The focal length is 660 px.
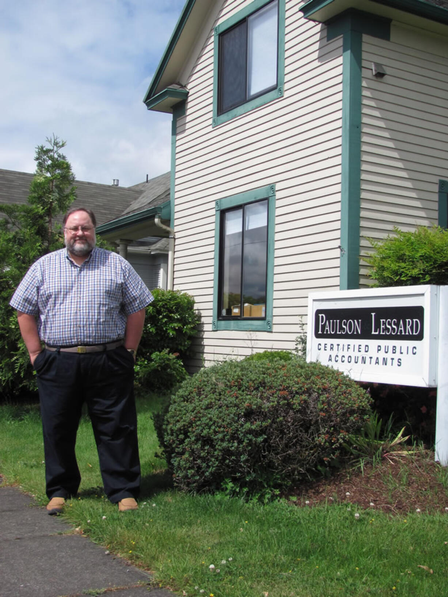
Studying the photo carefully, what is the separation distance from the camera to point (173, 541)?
12.2 feet

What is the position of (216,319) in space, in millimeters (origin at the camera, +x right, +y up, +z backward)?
(-113, -335, -10367)

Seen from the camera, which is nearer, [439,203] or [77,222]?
[77,222]

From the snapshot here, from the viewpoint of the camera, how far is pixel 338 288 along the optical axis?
7895 millimetres

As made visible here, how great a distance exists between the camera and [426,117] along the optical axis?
8547 mm

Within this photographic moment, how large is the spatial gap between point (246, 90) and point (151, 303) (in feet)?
12.0

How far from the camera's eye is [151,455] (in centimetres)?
602

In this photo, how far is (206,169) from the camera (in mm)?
10797

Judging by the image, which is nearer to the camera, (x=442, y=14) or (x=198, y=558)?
(x=198, y=558)

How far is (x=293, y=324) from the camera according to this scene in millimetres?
8703

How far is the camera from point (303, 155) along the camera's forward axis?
8672 millimetres

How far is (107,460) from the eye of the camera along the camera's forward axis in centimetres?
460

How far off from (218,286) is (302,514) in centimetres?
642

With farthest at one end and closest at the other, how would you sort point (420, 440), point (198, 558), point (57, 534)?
1. point (420, 440)
2. point (57, 534)
3. point (198, 558)

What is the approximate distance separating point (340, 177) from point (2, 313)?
4.72m

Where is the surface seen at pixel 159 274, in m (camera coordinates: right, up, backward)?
(-2.36, 0.87, -23.91)

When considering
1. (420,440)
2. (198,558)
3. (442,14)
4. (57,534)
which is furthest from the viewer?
(442,14)

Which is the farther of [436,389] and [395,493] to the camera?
[436,389]

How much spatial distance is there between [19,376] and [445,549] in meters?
6.80

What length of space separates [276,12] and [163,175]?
12856mm

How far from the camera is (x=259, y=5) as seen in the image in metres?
9.80

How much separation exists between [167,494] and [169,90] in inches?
324

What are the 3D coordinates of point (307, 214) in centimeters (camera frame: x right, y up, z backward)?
(109, 109, -851)
